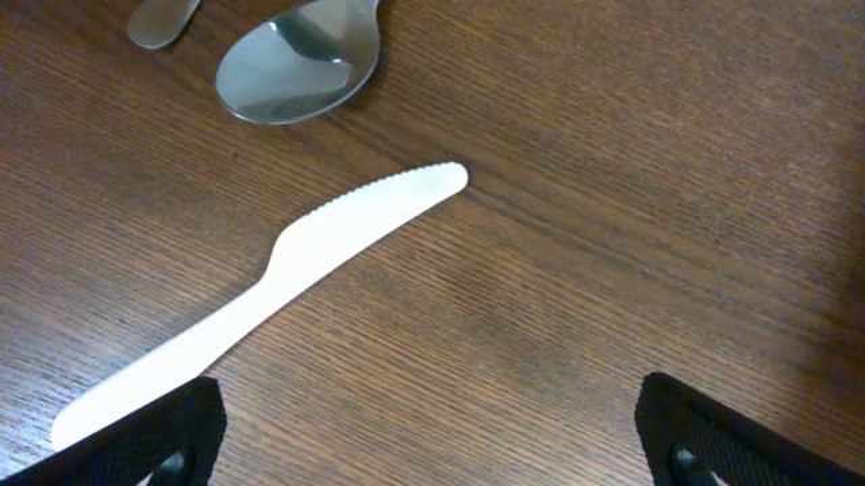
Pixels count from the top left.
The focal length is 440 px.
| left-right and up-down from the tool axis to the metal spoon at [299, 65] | 5 centimeters to the left, 6 centimeters up |
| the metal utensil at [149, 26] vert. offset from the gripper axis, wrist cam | 7 centimeters up |
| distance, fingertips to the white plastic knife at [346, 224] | 8 centimeters |
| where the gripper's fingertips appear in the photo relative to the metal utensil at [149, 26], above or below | Below |
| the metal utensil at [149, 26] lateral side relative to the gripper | Left |
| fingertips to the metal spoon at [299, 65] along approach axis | 10 centimeters |
